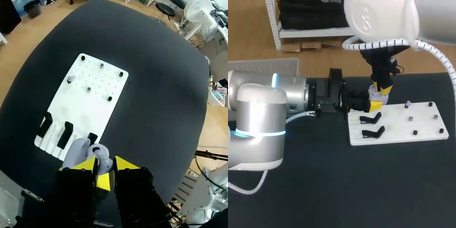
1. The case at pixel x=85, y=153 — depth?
10.6 cm
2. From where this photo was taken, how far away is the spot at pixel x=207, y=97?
39.9 cm
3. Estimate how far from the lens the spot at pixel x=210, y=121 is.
126.8 cm
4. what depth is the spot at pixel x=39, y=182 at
25.5 cm
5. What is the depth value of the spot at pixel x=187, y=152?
34.6 cm
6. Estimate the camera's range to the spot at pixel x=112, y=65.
33.4 cm
